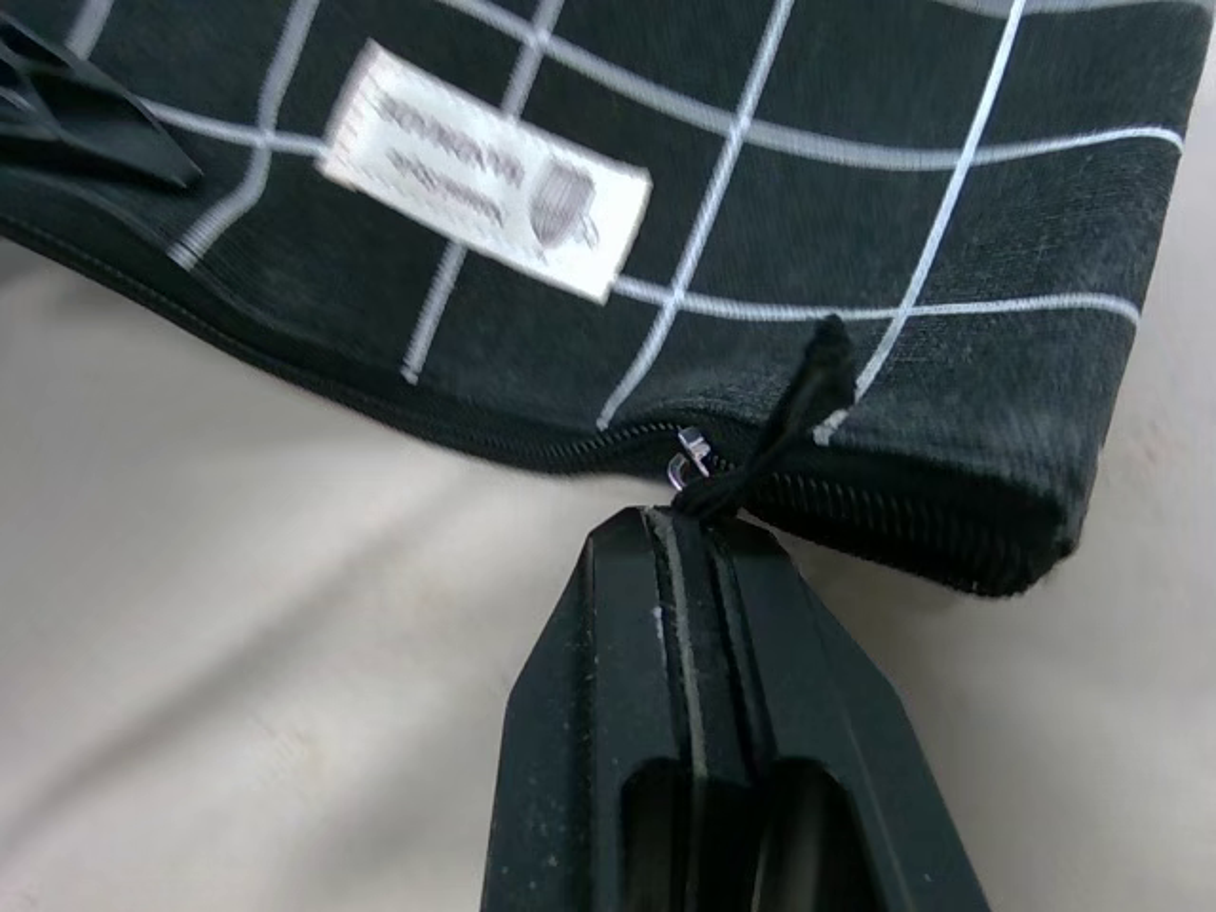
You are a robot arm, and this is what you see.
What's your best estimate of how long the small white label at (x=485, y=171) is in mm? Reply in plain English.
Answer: The longest measurement of the small white label at (x=485, y=171) is around 52mm.
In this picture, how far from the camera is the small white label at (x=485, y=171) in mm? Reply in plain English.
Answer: Measured from the camera, the small white label at (x=485, y=171) is 121mm away.
